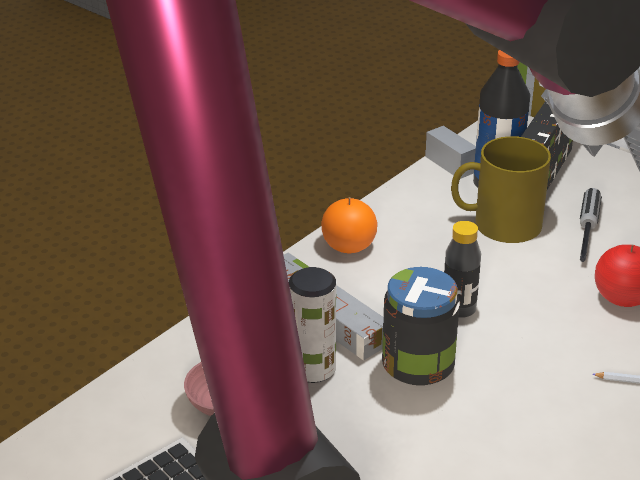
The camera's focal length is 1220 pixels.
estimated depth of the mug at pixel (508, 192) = 5.2 feet
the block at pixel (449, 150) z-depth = 5.8 feet
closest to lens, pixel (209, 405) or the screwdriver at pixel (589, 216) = pixel (209, 405)
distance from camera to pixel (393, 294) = 4.5 feet
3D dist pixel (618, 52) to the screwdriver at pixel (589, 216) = 2.5 feet
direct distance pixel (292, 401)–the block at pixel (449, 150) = 2.7 feet
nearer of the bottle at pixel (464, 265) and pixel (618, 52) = pixel (618, 52)
